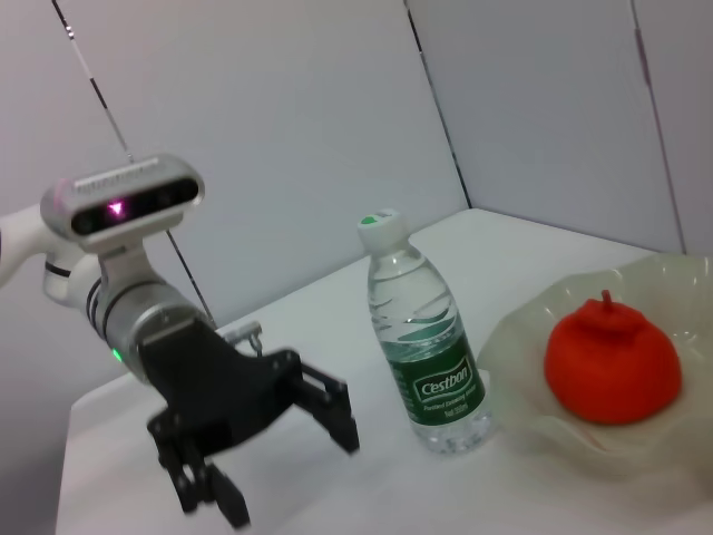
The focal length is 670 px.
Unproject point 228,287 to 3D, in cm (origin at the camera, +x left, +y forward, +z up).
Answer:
(18.3, 91.7, -2.4)

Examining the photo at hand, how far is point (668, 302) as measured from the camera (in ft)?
1.68

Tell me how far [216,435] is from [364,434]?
0.20 meters

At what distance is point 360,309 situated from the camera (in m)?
0.79

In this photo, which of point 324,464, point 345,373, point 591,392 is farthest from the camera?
point 345,373

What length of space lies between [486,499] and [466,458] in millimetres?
47

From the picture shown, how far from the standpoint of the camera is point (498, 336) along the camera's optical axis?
499 mm

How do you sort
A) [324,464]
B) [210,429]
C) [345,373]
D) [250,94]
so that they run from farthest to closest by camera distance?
[250,94] → [345,373] → [324,464] → [210,429]

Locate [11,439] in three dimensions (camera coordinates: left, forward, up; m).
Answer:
(0.446, 0.864, -0.216)

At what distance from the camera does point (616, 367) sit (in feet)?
1.44

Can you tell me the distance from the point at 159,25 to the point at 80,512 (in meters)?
0.55

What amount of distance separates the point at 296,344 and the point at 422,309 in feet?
1.12

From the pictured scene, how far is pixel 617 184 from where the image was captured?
2.177ft

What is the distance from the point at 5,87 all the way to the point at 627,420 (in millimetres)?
730

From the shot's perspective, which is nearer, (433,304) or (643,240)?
(433,304)

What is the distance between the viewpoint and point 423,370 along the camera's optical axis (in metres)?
0.46

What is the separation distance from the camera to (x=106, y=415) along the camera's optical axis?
2.552ft

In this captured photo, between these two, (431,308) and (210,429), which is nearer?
(210,429)

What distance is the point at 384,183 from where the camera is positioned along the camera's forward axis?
953 mm

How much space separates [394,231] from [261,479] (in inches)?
9.63

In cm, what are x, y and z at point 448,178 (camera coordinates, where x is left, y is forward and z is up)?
(-12.3, 98.2, 13.2)

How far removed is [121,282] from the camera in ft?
1.52

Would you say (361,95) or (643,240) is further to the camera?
(361,95)
